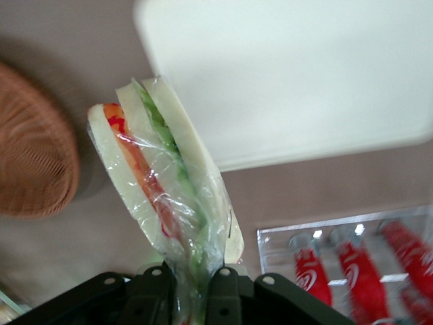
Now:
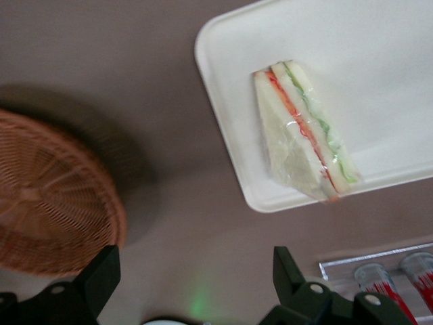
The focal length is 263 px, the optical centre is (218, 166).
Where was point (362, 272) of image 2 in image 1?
[294, 241]
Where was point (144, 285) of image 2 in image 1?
[102, 239]
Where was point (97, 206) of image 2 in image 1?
[58, 153]
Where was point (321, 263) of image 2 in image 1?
[258, 230]
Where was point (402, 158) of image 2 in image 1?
[324, 133]
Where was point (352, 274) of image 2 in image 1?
[286, 242]
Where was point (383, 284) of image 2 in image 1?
[309, 250]
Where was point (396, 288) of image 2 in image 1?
[321, 255]
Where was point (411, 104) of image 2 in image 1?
[328, 83]
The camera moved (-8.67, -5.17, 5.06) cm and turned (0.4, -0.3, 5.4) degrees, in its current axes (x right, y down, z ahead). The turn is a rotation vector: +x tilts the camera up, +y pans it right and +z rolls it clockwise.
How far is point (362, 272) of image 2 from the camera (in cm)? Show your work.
Match in image 1: (294, 241)
Lens distortion: small
With the camera's turn undone = (294, 241) rotated by (-0.4, 0.3, -5.4) degrees = (302, 236)
Shift in x = 302 - 362 = -60 px
Pixels from centre = 302 - 218 = 84 px
Depth = (focal length * move right - pixels from centre * move ahead) / shift = (263 * (-8.67) - 84 * 5.06) / (-60) = (-2280.21 - 425.04) / (-60) = -2705.25 / (-60) = 45.1 cm
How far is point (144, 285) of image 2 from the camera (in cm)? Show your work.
Match in image 1: (102, 239)
Lens distortion: small
With the camera's turn undone = (102, 239) rotated by (-0.4, 0.3, -5.4) degrees = (111, 251)
Shift in y = 251 - 285 = -34 px
Pixels from centre = 251 - 166 = 85 px
Depth = (focal length * move down - pixels from centre * move ahead) / shift = (263 * (-5.17) - 85 * 5.06) / (-34) = (-1359.71 - 430.1) / (-34) = -1789.81 / (-34) = 52.6 cm
